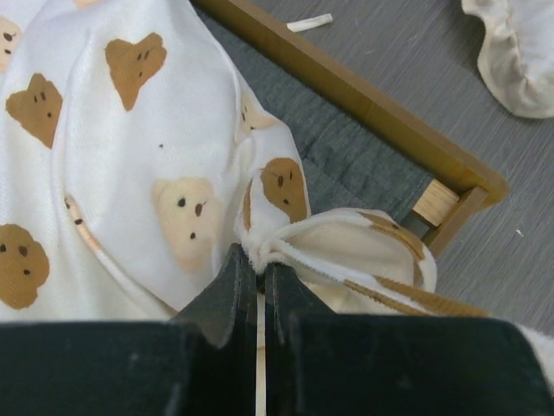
Q1. In this picture, how far from the camera is pixel column 210, row 257? Tell me briefly.
A1. Estimated at 17.4 centimeters.

Q2. How far is pixel column 331, row 108 from where the picture was taken? Tell me briefly.
A2. 31.8 centimeters, roughly.

Q3. How much distance separates the camera from pixel column 162, row 67? Tell me briefly.
A3. 21.0 centimeters or so.

Q4. Can you tell how far pixel column 322, row 78 is from the camera? Tell me briefly.
A4. About 30.6 centimeters from the camera.

Q5. How far is pixel column 359, row 227 from me, looking through this camera? Tell me briefly.
A5. Depth: 14.6 centimeters.

Q6. distance from camera to pixel column 528, row 242? Tell me briefly.
A6. Close to 36.8 centimeters.

Q7. distance camera pixel column 497, row 280
Tell me briefly.
A7. Maybe 36.2 centimeters.

